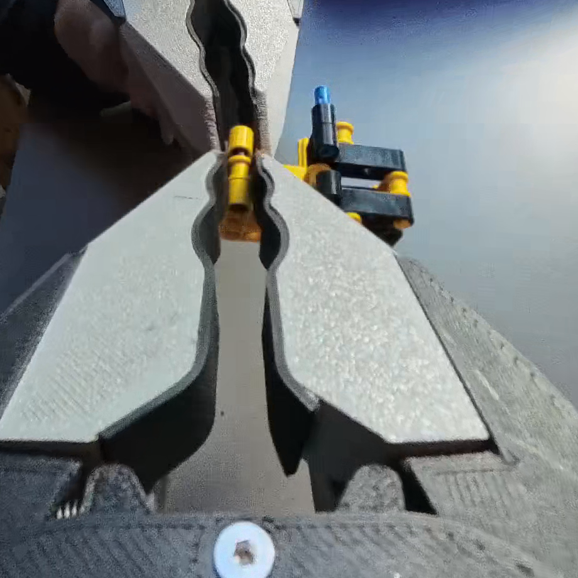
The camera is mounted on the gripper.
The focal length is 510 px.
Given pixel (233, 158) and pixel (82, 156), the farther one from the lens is pixel (82, 156).
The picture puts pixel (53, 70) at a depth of 30 cm.
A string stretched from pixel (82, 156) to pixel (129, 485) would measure 27 cm.
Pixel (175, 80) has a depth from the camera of 15 cm.
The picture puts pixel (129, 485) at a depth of 6 cm.
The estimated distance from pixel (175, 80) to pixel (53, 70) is 21 cm.
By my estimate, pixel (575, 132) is 25 cm from the camera.
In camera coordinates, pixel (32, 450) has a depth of 6 cm.
